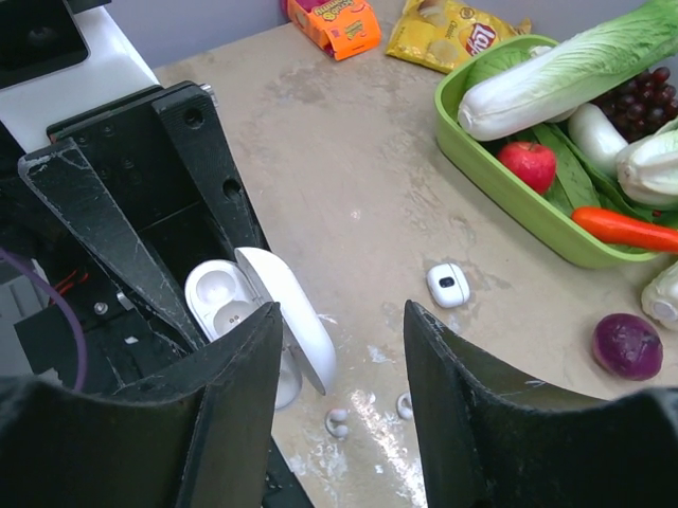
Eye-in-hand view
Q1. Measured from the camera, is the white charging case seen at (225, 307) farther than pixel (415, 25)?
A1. no

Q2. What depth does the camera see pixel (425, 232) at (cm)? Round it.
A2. Pixel (425, 232) sits about 55 centimetres away.

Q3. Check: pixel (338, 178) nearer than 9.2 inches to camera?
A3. no

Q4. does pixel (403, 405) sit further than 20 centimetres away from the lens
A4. yes

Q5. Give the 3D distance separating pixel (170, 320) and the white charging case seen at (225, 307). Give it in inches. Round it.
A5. Somewhere around 1 inch.

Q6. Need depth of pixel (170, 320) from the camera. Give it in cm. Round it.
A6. Pixel (170, 320) sits about 17 centimetres away.

